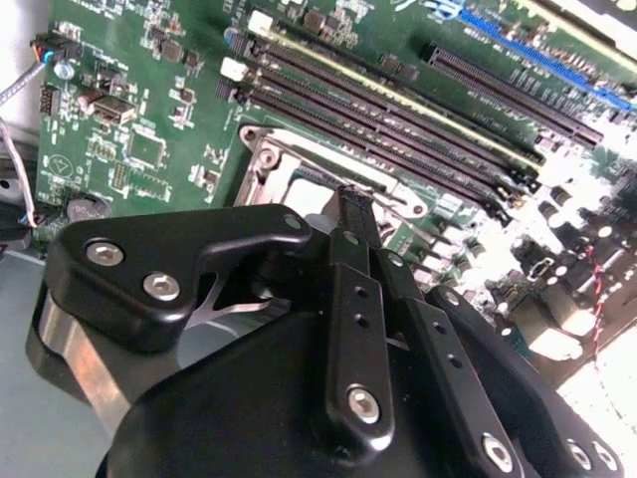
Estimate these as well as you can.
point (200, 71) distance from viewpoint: 17.6 centimeters
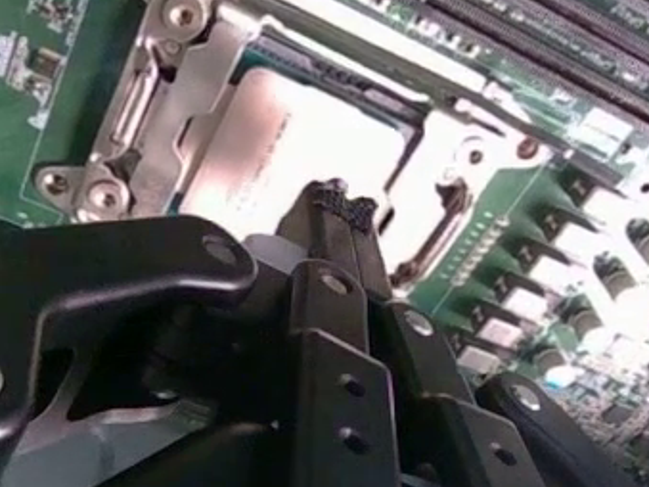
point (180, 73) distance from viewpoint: 15.6 centimeters
